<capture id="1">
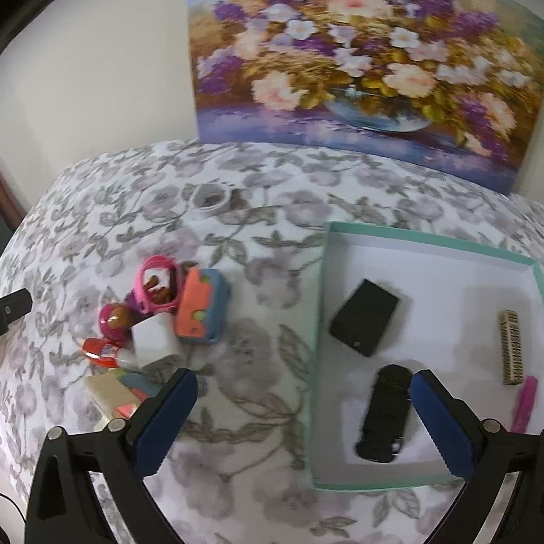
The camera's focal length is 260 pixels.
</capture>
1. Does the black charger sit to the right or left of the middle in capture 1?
right
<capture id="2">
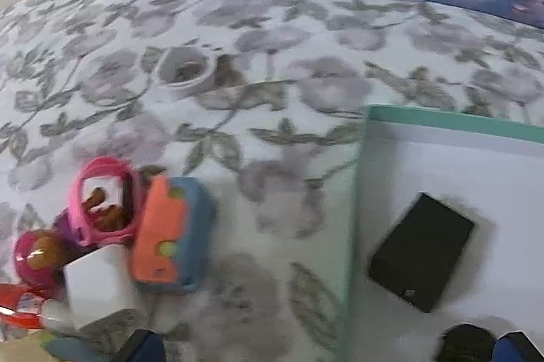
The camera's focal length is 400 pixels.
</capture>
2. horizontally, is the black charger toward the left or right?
right
